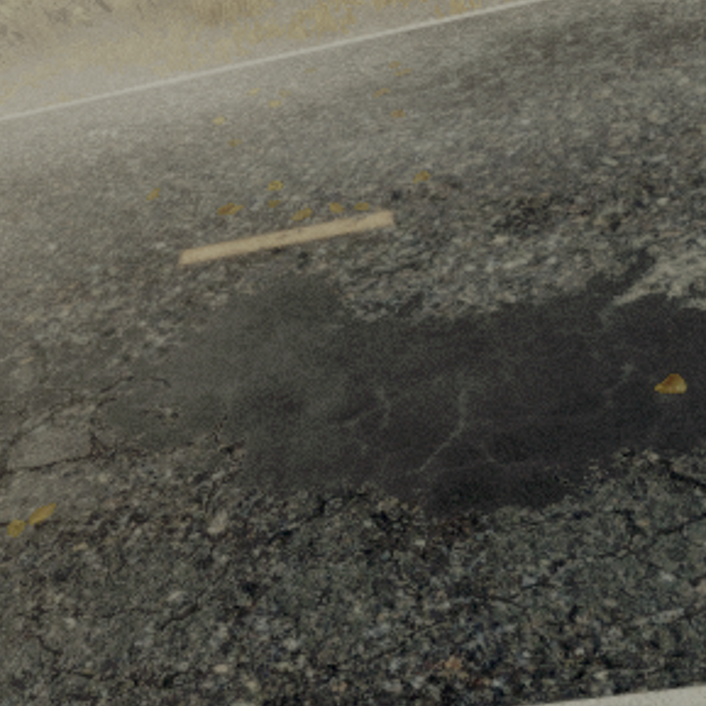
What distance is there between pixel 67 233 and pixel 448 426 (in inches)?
154

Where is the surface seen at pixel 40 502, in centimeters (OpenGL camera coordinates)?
(-172, -85, -435)

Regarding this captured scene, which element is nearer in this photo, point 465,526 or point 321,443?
point 465,526

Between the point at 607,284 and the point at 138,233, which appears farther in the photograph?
the point at 138,233

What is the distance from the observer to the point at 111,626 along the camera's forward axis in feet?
12.0

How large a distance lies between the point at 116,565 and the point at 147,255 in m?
2.73

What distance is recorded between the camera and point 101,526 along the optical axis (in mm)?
4123

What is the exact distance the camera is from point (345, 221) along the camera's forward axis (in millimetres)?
5717

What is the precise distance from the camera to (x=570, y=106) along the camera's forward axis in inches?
246

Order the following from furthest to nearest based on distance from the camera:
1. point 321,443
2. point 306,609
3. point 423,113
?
point 423,113 > point 321,443 > point 306,609

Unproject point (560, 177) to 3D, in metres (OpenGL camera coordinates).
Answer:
(1.43, 1.16, -5.52)

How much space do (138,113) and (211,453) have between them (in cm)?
497

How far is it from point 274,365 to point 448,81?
3.59m

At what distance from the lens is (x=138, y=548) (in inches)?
156

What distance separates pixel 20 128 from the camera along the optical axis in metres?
8.66

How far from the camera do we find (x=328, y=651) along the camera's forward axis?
330 cm

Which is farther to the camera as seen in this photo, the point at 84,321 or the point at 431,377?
the point at 84,321

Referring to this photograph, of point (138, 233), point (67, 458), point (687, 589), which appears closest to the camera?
point (687, 589)

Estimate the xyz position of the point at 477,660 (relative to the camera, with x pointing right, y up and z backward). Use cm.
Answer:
(53, -130, -311)

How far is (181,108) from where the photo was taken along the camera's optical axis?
8.03 m

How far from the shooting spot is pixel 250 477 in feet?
13.5

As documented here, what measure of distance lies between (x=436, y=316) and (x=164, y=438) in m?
1.73

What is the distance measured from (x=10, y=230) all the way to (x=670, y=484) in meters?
5.60
